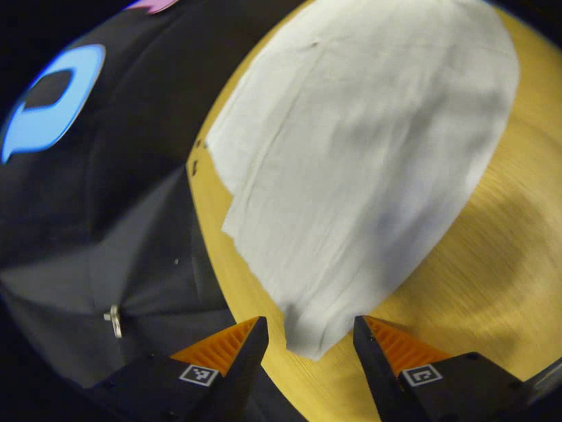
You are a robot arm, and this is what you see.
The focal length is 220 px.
If I'm looking through this camera, how far away is pixel column 393, row 281, in mm? Leave out the unit. -> 117
From the viewpoint of this shot, is pixel column 134, row 195 under 1000 millimeters away? True or false? -> true
How far away does pixel column 140, row 264 sit from the point where this was shot, in mm? Leave out the unit. -> 529
Where along the depth axis is pixel column 181, row 186, counting from the camera, in mm? Leave out the unit. -> 622
Pixel column 463, row 286 and pixel column 192, row 276: how much farther off is the second one, in mm? Leave out the unit. -> 525
